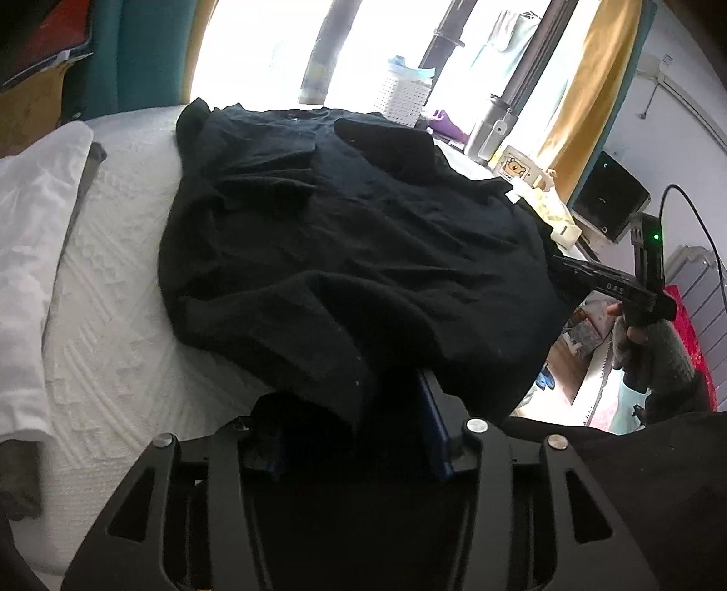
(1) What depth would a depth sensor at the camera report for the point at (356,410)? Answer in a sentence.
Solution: The camera's distance to the point at (356,410) comes out to 90 mm.
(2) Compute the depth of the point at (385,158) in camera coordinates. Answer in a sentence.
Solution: The z-distance from the camera to the point at (385,158) is 293 mm.
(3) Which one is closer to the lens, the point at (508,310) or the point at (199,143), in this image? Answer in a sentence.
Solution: Depth-wise, of the point at (508,310) and the point at (199,143), the nearer is the point at (508,310).
